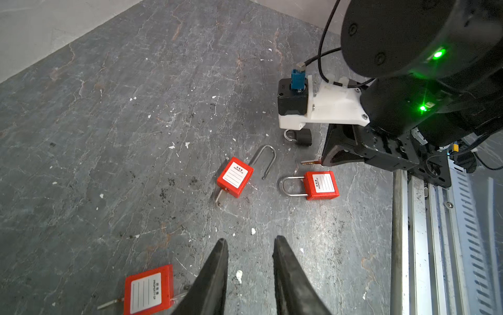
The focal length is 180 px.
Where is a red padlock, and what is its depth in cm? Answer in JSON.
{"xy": [320, 185], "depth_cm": 27.1}
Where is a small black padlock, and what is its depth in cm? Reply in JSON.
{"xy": [302, 138], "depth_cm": 32.0}
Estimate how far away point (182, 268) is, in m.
0.220
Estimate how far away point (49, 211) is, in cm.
23.2
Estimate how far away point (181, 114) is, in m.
0.327
